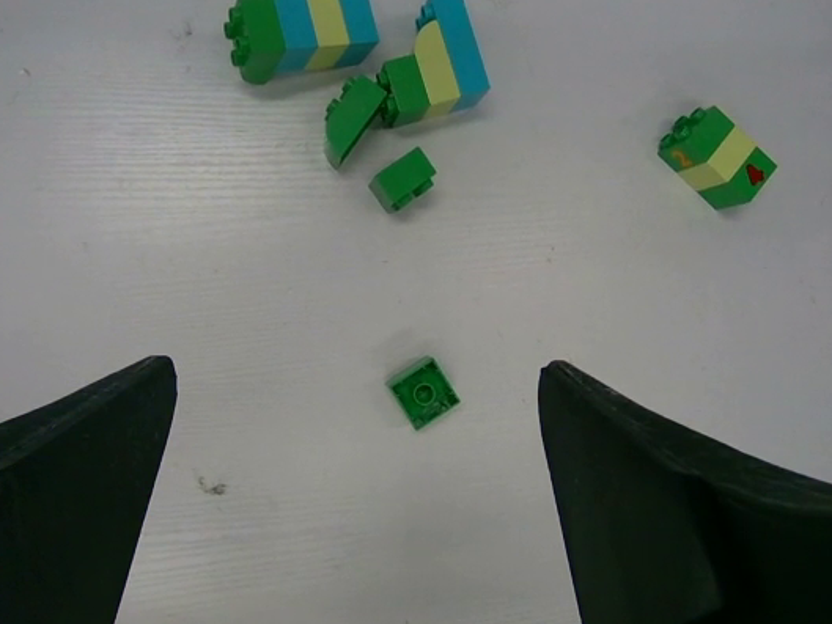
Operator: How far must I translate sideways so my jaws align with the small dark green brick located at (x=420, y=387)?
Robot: Right by 33 millimetres
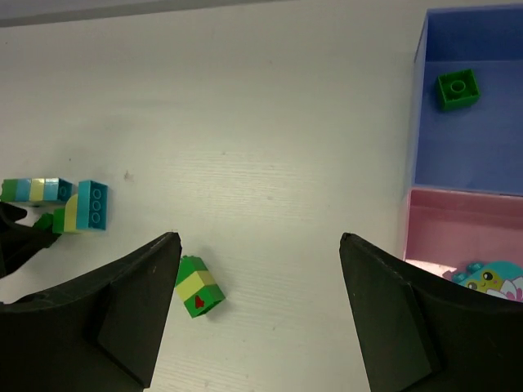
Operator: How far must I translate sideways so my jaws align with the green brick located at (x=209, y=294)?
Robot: Left by 52 millimetres
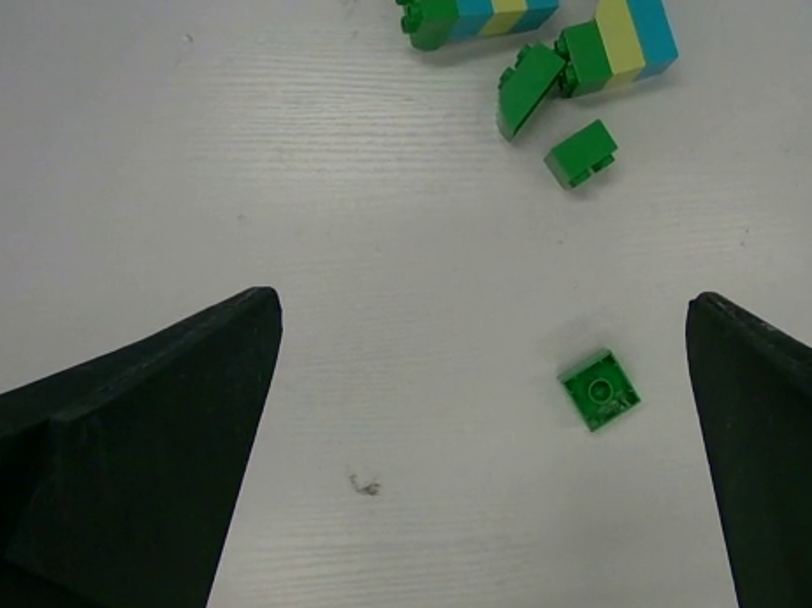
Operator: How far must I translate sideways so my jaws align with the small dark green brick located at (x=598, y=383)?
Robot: Right by 57 millimetres
